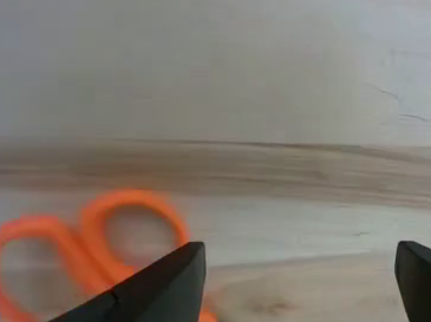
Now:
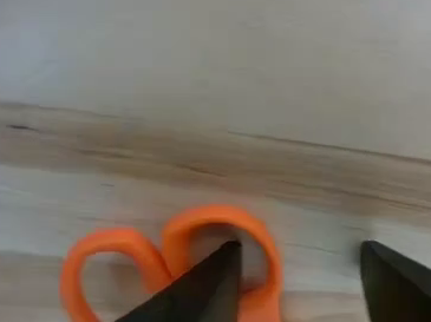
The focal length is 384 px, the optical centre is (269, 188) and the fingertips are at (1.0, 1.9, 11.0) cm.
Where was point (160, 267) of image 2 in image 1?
[79, 249]
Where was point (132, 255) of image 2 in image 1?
[48, 238]
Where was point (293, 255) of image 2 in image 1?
[194, 236]
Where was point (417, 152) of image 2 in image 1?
[275, 138]
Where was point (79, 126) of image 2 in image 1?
out of view
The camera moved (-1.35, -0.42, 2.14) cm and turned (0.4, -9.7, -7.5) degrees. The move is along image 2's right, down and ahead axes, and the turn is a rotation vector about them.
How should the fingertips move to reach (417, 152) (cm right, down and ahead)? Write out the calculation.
In image 1: (275, 138)
Lens distortion: small
With the camera's turn undone = (275, 138) rotated by (-0.4, 9.7, 7.5) degrees = (347, 145)
Shift in x = 347 - 417 = -70 px
Pixels from centre = 347 - 269 = 78 px
Depth = (focal length * move right - pixels from centre * move ahead) / shift = (384 * (-1.35) - 78 * 2.14) / (-70) = (-518.4 - 166.92) / (-70) = -685.32 / (-70) = 9.8 cm
Right of the camera = (x - centre x) * depth / focal length = (417 - 269) * 9.8 / 384 = 3.8 cm
Down from the camera = (y - centre y) * depth / focal length = (152 - 188) * 9.8 / 384 = -0.9 cm
Offset = (right, down, depth) - fingertips = (3.8, -0.9, 9.8) - (1.0, 1.9, 11.0) = (2.8, -2.8, -1.2) cm
Between the fingers? no
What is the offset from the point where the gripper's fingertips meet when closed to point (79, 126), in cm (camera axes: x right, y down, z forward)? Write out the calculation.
In image 1: out of view, so can't triangulate
Depth ≈ 9.3 cm
Right of the camera = (x - centre x) * depth / focal length = (79 - 269) * 9.3 / 384 = -4.6 cm
Down from the camera = (y - centre y) * depth / focal length = (126 - 188) * 9.3 / 384 = -1.5 cm
Offset = (right, down, depth) - fingertips = (-4.6, -1.5, 9.3) - (1.0, 1.9, 11.0) = (-5.6, -3.4, -1.7) cm
Between the fingers? no
